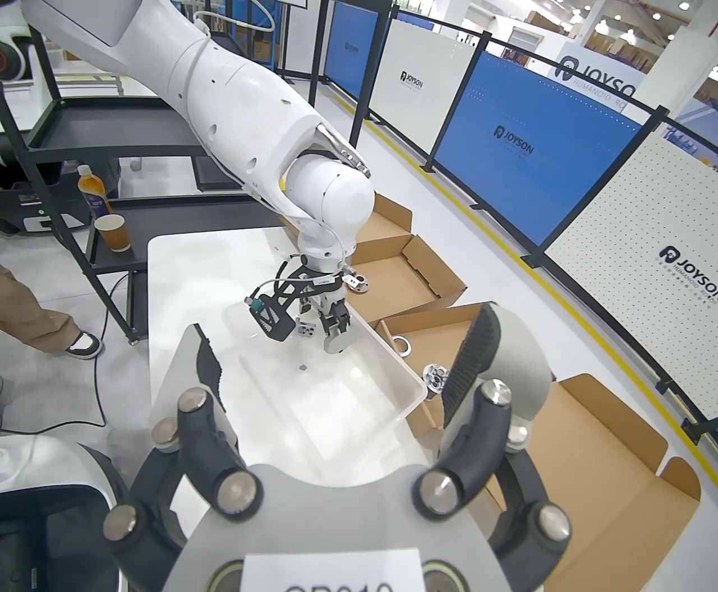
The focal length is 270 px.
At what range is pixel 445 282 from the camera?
647mm

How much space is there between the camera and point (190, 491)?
330mm

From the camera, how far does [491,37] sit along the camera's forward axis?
1741 mm

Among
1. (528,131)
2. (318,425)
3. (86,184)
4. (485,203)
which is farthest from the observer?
(485,203)

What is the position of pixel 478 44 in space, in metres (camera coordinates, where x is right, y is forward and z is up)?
(0.918, 1.815, 1.821)

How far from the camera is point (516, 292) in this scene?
163.6 centimetres

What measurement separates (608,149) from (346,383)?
1.944m

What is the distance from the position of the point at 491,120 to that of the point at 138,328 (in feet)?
8.005

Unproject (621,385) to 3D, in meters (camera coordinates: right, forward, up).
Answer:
(1.452, 1.361, -0.488)

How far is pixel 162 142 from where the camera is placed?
0.615 metres

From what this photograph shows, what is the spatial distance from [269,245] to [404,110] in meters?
2.594

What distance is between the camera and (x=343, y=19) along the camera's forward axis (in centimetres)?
284.6

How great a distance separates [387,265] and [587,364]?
1.444 metres

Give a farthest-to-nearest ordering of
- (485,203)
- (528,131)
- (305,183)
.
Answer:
(485,203) → (528,131) → (305,183)

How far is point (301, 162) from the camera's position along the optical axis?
30.7 cm

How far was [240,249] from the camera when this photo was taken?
0.607m

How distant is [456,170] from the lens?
2.193 m

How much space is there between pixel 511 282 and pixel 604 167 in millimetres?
817

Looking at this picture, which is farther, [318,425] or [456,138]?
[456,138]

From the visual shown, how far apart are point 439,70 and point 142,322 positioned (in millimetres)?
2714

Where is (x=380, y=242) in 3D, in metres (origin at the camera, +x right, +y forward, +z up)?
(0.068, 0.675, 0.126)

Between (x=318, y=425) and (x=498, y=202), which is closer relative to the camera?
(x=318, y=425)

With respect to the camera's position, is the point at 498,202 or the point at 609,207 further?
the point at 498,202
